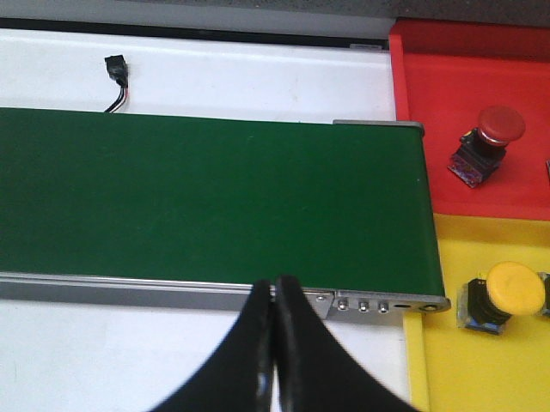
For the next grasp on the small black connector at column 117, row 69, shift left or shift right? left
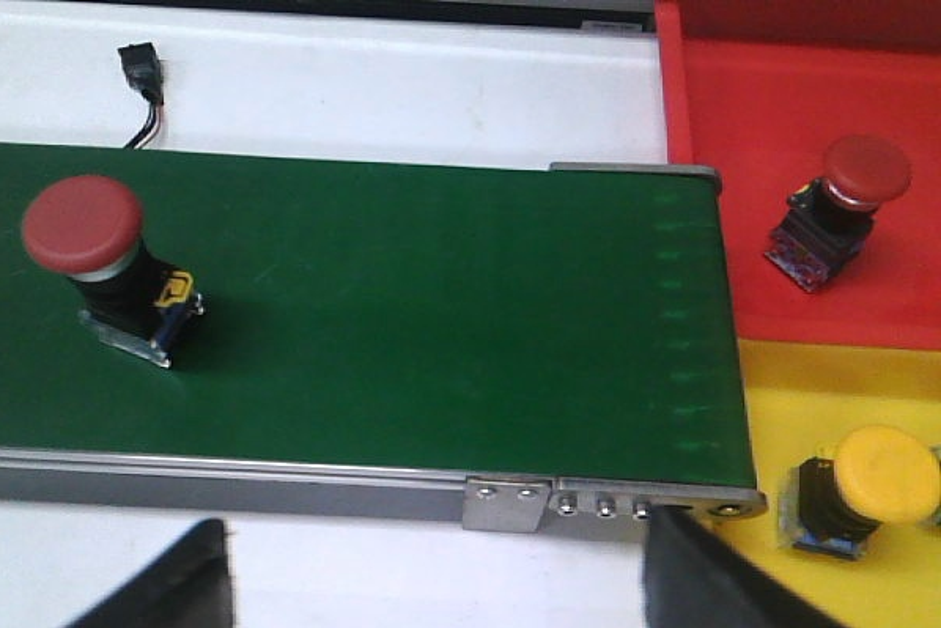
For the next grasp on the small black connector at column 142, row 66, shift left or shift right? left
